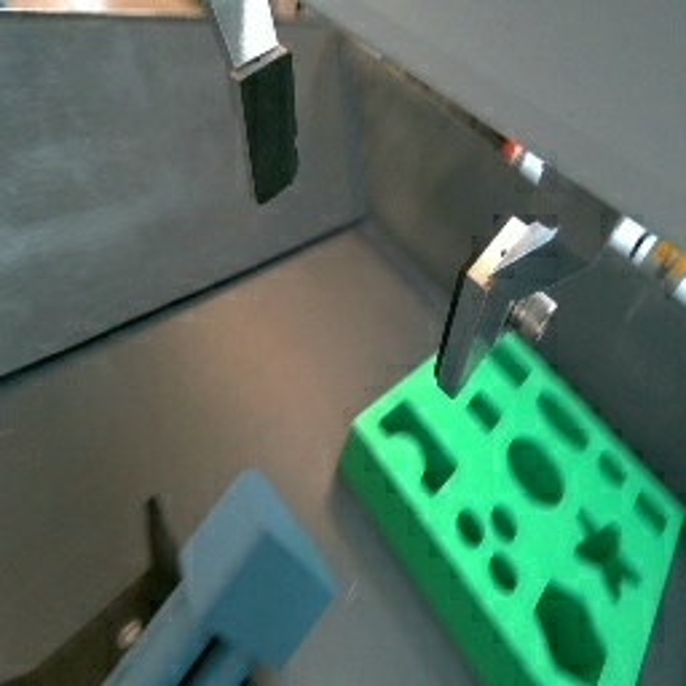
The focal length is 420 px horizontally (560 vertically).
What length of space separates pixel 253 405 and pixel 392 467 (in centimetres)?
13.5

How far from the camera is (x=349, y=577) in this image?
1.054ft

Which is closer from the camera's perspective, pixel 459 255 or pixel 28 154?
pixel 28 154

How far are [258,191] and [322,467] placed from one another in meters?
0.245

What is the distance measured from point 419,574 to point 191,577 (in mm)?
201

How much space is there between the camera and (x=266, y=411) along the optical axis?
1.256ft

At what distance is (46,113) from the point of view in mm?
349

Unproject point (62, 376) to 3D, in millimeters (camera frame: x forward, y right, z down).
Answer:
(344, -226, 21)

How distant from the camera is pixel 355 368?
17.41 inches

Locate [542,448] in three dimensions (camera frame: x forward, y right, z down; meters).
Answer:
(0.383, 0.191, 0.073)

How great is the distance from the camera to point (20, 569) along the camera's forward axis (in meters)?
0.265

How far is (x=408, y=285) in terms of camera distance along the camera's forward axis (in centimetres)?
55.1

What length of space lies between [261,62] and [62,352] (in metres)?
0.312

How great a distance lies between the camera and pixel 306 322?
459 millimetres

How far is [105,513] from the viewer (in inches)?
11.70

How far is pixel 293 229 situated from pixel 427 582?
1.103 ft

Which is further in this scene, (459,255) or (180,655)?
(459,255)

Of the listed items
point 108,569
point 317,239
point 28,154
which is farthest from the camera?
point 317,239

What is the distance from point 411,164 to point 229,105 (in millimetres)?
240

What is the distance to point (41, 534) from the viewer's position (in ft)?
0.914

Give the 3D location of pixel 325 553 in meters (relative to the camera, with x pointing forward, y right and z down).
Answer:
(0.327, -0.008, 0.124)

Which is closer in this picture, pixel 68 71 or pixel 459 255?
pixel 68 71

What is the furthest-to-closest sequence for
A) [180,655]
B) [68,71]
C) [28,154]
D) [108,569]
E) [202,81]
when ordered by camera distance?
[202,81]
[68,71]
[28,154]
[108,569]
[180,655]
